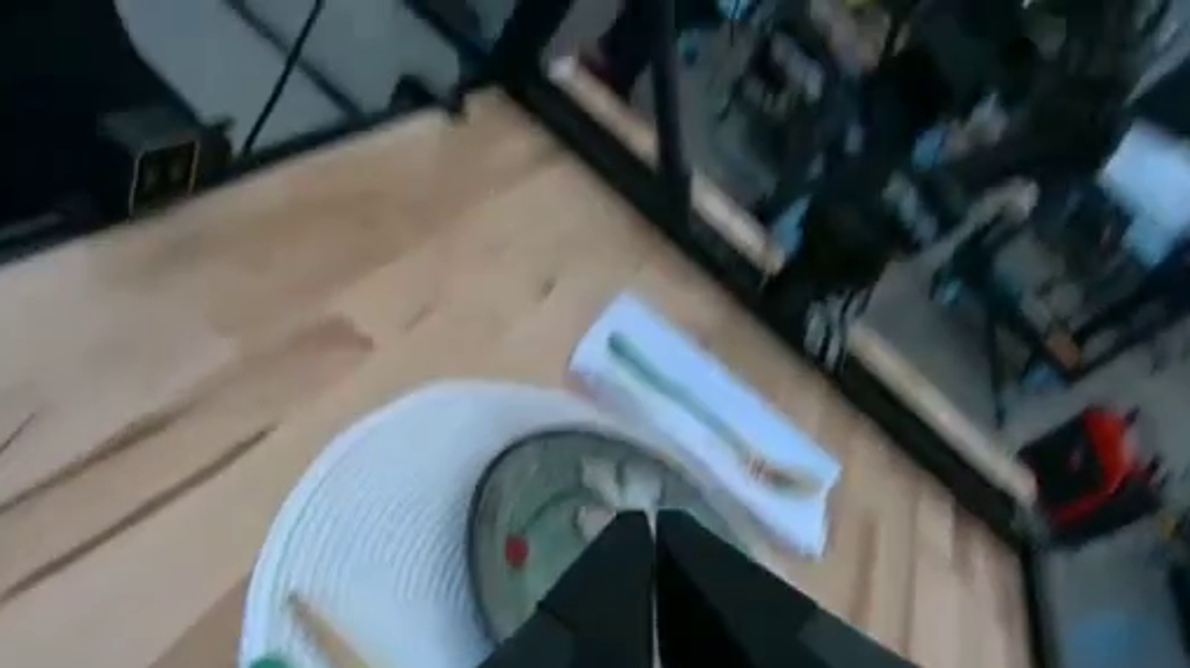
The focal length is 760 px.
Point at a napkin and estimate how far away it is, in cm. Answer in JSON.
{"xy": [790, 512], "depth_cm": 59.0}
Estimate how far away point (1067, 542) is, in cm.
275.5
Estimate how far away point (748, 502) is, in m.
0.568
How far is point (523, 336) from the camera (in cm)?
54.2
